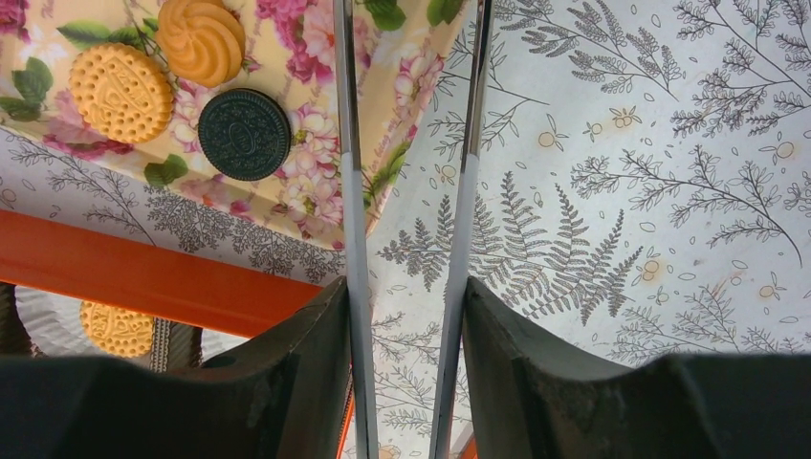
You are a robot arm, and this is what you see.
Question: If the robot was trying to centre the orange cookie at column 120, row 85, did its aim overshoot to the right?
Answer: yes

Question: Which side, left or right, should the arm veer to deliberately nudge the orange cookie at column 120, row 85?
Answer: left

